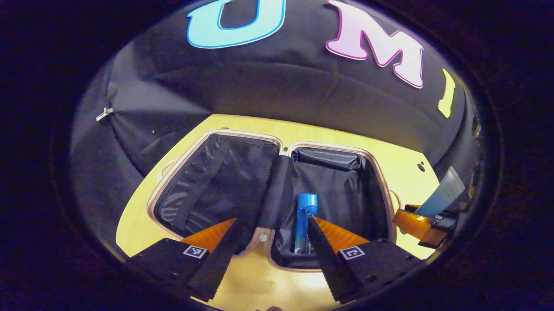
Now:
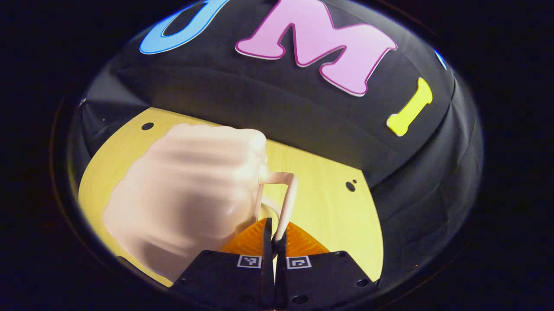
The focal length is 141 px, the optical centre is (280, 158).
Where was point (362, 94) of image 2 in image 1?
[421, 86]
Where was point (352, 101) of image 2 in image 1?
[416, 92]
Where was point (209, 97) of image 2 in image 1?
[298, 96]
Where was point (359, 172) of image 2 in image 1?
[422, 155]
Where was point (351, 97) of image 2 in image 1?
[414, 89]
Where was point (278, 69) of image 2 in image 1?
[364, 68]
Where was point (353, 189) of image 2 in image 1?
[423, 169]
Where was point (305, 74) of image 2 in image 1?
[383, 72]
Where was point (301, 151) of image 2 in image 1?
[380, 141]
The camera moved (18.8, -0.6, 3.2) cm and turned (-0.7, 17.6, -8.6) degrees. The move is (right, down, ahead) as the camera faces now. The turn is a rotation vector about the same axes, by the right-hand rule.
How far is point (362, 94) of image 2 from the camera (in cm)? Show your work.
Same point in image 1: (421, 86)
Lens distortion: too large to triangulate
Estimated depth ≈ 29.6 cm
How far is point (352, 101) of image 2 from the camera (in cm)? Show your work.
Same point in image 1: (416, 92)
Lens distortion: too large to triangulate
Estimated depth ≈ 32.4 cm
